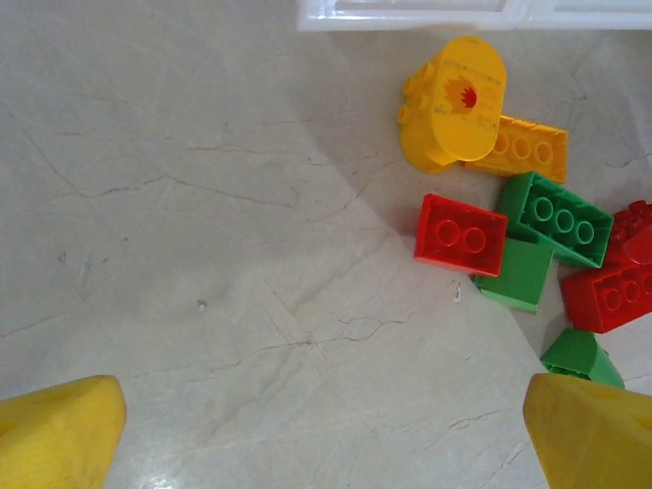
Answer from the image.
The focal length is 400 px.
Question: Would you say the orange brick at (x=522, y=148) or the rounded yellow block at (x=454, y=103) is farther from the gripper's fingertips?
Answer: the orange brick

Question: Which side should the gripper move toward to decrease its distance from the loose green brick at (x=550, y=215)?
Answer: right

Question: Quick check: if the gripper pushes 83 millimeters straight ahead, do the fingertips stop short of the loose green brick at (x=550, y=215)?
Answer: yes

Question: gripper left or right of the loose red brick at (x=460, y=233)?
Answer: left

